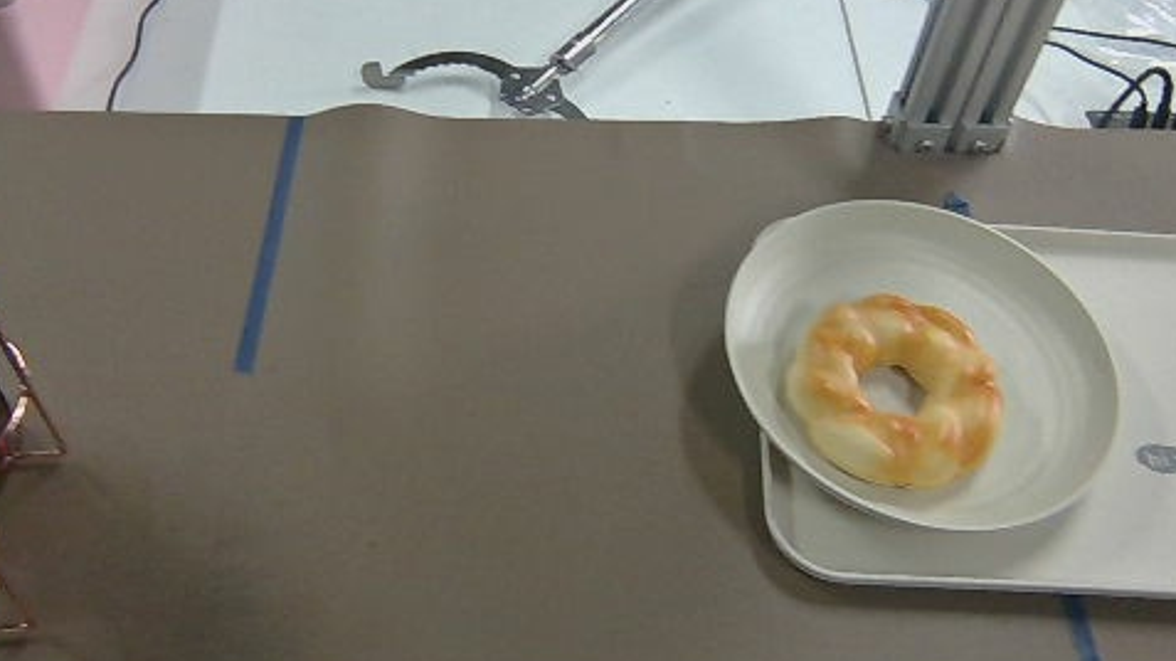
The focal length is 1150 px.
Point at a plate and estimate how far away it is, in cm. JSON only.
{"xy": [832, 255], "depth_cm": 62.2}
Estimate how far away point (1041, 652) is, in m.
0.51
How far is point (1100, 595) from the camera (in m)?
0.52
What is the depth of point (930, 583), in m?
0.51
